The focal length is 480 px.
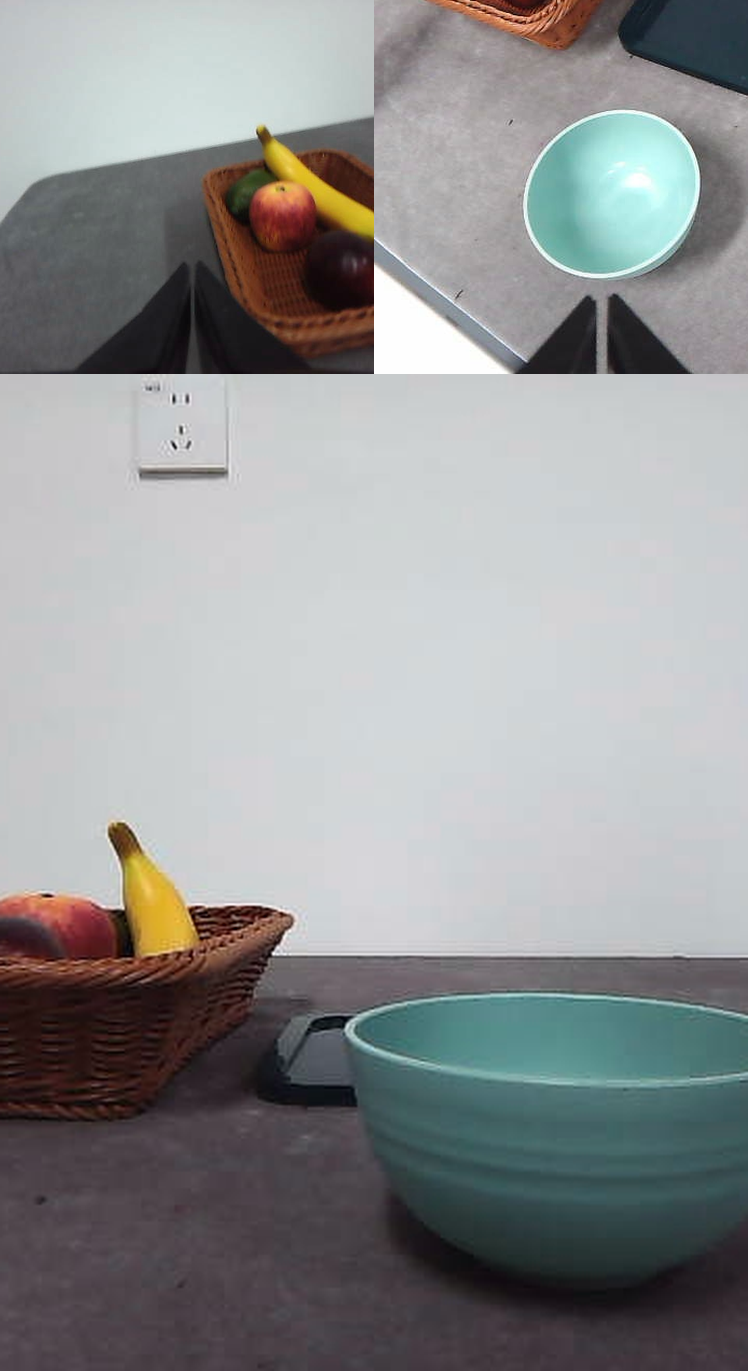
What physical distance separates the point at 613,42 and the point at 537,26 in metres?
0.08

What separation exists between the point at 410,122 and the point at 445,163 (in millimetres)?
72

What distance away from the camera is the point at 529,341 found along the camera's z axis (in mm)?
348

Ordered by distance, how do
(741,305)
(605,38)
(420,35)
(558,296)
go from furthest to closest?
(420,35) > (605,38) > (558,296) > (741,305)

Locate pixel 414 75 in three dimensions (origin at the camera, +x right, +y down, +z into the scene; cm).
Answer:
(-15.1, -11.6, 52.0)

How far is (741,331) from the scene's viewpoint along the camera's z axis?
0.29 m

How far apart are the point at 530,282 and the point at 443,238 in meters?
0.09

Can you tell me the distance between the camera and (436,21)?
544mm

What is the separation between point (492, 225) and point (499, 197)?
2.5cm

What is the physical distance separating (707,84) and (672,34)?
61 millimetres

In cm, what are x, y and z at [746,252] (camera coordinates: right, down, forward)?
(12.3, 4.4, 31.4)

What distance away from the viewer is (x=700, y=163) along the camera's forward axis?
1.165 feet

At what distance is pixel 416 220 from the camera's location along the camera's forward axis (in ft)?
1.43

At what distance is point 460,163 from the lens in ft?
1.46

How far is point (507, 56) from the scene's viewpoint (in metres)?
0.48

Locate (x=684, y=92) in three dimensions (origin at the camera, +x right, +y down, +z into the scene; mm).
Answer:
(100, -76, 386)

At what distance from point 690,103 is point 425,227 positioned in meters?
0.25

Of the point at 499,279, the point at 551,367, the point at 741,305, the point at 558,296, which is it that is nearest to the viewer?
the point at 551,367

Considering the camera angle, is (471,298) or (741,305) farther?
(471,298)

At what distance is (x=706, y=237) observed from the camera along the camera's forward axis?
33.0 cm

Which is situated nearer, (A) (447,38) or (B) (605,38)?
(B) (605,38)

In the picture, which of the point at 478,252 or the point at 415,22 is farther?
the point at 415,22

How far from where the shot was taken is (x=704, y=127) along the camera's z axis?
36.6 centimetres
